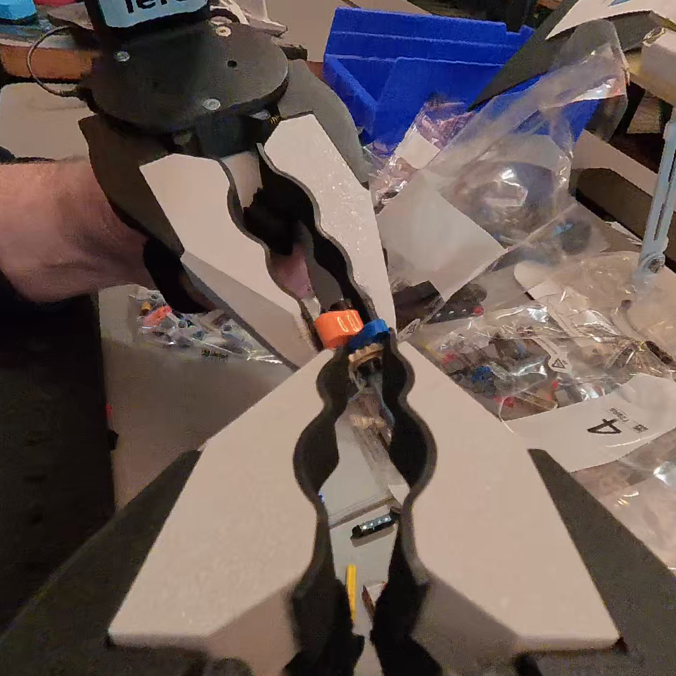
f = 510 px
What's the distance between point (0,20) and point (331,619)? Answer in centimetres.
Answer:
Straight-line distance, point (0,20) to point (331,619): 83.2 cm.
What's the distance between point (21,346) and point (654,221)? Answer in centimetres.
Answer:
Straight-line distance, point (21,346) to point (654,221): 46.7 cm.
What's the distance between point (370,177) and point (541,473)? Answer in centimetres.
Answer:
Straight-line distance, point (370,177) to point (541,473): 46.9 cm.
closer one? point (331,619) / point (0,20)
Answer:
Point (331,619) and point (0,20) differ in depth, and the closer of them is point (331,619).
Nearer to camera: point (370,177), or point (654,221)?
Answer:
Of point (370,177) and point (654,221), the camera is closer to point (654,221).
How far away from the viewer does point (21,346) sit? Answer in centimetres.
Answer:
Point (21,346) appears at a camera distance of 29.8 cm.
